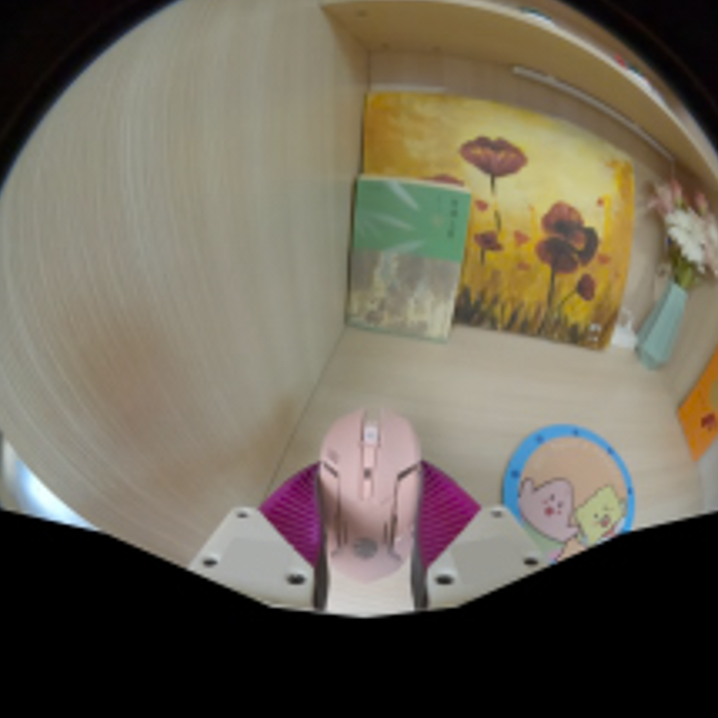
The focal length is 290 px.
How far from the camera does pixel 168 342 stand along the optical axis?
0.131m

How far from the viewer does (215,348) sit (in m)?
0.174

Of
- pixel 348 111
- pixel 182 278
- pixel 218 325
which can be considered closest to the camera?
pixel 182 278

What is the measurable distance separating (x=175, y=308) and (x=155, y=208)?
5.6 centimetres

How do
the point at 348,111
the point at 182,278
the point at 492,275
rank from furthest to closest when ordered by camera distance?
1. the point at 492,275
2. the point at 348,111
3. the point at 182,278

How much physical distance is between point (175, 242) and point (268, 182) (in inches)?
4.11

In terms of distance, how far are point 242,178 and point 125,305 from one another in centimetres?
11.6

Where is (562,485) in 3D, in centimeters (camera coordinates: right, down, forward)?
(23.4, 14.9, 25.1)

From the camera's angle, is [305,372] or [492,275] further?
[492,275]

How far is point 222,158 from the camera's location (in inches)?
5.11

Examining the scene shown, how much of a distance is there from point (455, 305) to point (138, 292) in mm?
452

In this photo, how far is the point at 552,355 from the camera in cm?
42.2

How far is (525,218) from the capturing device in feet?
1.192

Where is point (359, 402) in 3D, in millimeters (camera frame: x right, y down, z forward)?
(0, 55, 366)

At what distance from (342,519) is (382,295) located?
36.9cm

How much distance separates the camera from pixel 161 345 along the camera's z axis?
12.6 cm

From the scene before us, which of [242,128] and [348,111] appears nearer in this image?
[242,128]

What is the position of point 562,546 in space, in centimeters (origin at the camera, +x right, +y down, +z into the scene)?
(21.1, 19.9, 19.5)

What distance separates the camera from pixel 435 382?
388 millimetres

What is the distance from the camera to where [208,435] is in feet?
0.574

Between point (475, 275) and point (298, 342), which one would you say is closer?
point (298, 342)

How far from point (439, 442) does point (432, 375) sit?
11.0 centimetres

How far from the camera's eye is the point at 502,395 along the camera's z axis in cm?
36.4
